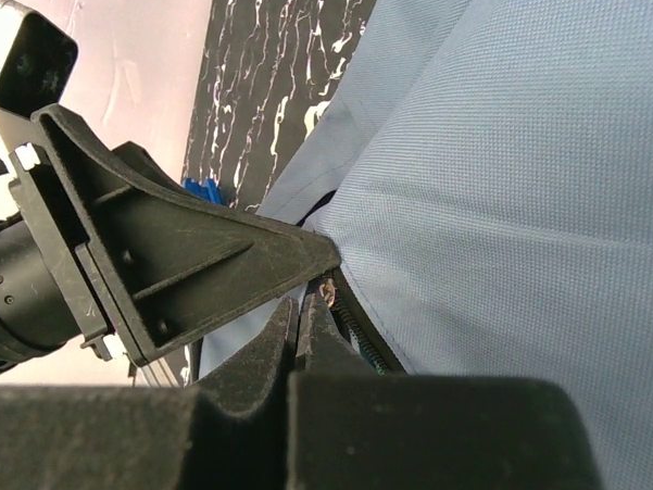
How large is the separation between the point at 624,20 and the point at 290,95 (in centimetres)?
32.1

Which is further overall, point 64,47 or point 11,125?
point 64,47

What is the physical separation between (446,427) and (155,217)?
0.558 feet

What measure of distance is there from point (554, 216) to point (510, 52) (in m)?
0.05

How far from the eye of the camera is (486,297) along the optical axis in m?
0.15

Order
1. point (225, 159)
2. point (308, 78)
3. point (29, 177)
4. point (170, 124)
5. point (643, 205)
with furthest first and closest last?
point (170, 124) → point (225, 159) → point (308, 78) → point (29, 177) → point (643, 205)

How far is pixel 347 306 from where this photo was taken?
18.4 centimetres

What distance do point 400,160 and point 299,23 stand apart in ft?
0.93

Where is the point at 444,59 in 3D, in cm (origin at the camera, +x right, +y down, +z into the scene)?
(4.0, -6.2, 15.8)

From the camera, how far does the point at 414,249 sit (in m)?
0.17

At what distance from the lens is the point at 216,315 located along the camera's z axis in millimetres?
183

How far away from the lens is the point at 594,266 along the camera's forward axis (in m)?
0.12

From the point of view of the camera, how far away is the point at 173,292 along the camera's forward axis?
0.18 meters

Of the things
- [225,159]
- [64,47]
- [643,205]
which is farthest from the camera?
[225,159]

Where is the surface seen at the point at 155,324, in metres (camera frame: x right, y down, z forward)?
(-0.064, 0.030, 0.177)

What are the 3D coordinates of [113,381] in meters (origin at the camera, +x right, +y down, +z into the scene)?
(-0.329, 0.212, 0.722)

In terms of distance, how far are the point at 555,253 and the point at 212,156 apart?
454 mm

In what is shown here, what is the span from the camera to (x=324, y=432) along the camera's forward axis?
0.102ft

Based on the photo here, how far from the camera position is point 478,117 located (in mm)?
143

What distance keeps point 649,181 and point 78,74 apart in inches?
23.22

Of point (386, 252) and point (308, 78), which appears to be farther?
point (308, 78)

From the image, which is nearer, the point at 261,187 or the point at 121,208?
the point at 121,208

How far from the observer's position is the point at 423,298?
16.7 centimetres
